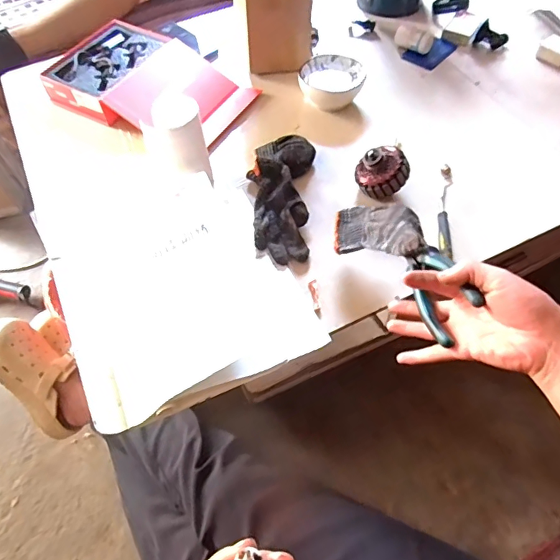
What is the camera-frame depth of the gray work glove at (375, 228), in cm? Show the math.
Edges: (334, 228), (423, 232)
Physical span across the line of sight ≈ 10.8 cm
Apparent span = sqrt((423 - 334)^2 + (232 - 228)^2) = 89 px
Focal length ≈ 460 px
Depth = focal length * physical span / apparent span = 460 * 10.8 / 89 = 55.8 cm
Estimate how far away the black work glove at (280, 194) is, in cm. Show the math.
Edges: (289, 134), (282, 269)
Physical span across the line of sight ≈ 20.2 cm
Apparent span = sqrt((289 - 282)^2 + (269 - 134)^2) = 135 px
Depth = focal length * physical span / apparent span = 460 * 20.2 / 135 = 68.8 cm
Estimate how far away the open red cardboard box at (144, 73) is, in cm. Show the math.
Edges: (61, 57), (241, 113)
Physical span across the line of sight ≈ 33.4 cm
Apparent span = sqrt((241 - 61)^2 + (113 - 57)^2) = 189 px
Depth = focal length * physical span / apparent span = 460 * 33.4 / 189 = 81.3 cm
